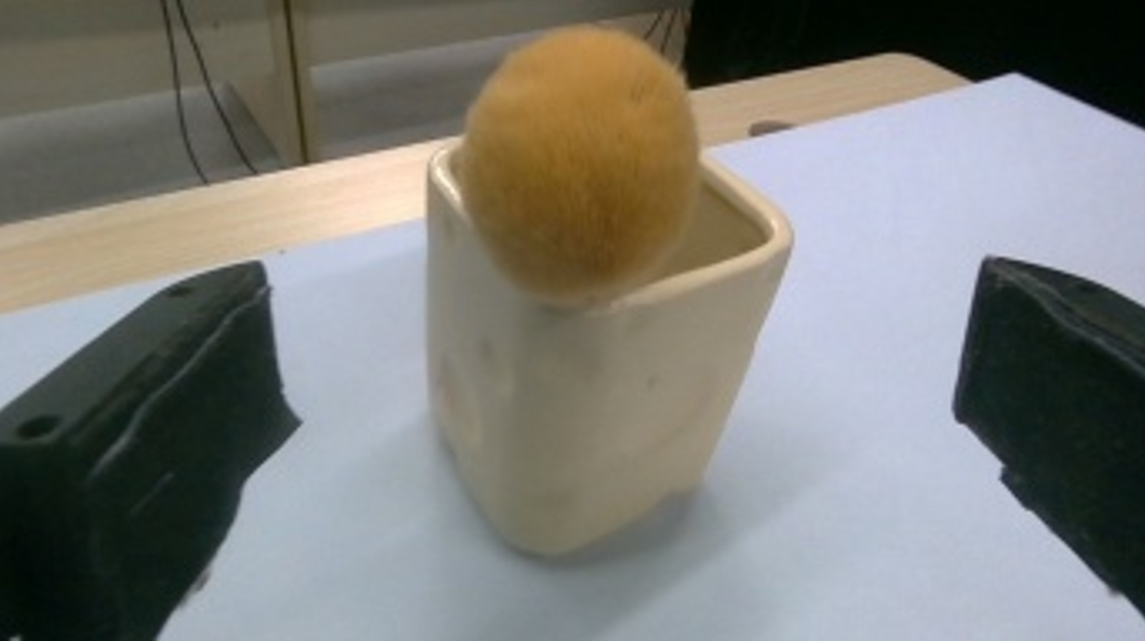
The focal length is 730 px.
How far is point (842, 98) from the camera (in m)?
0.58
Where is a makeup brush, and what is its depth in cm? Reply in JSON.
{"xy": [582, 155], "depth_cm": 10.5}
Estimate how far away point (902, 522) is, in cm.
25.0
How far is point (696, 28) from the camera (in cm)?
144.4
